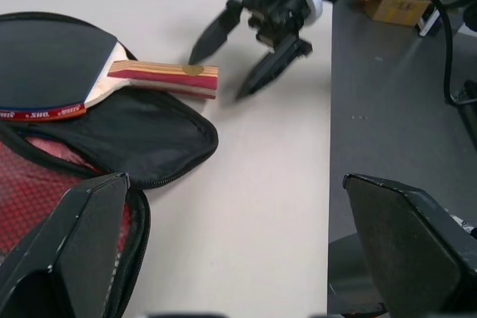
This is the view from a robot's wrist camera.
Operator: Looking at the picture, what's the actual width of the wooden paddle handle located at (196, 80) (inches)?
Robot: roughly 1.0 inches
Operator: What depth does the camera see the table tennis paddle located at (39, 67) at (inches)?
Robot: roughly 11.7 inches
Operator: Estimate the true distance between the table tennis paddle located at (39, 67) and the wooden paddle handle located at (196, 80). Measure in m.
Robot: roughly 0.144 meters
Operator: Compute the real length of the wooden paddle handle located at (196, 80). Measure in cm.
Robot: roughly 9.8 centimeters
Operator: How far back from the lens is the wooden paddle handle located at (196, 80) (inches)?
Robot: roughly 11.7 inches
